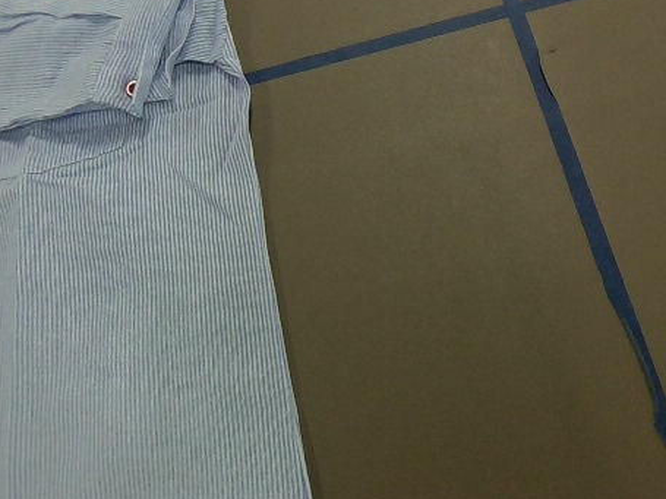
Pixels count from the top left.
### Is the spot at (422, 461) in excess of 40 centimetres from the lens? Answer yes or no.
no

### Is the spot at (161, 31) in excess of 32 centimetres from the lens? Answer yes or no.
yes

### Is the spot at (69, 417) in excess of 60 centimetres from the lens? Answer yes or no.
no

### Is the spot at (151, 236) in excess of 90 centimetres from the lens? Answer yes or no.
no

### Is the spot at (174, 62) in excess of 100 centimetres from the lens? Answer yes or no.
no

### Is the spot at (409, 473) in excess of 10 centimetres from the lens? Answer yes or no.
yes

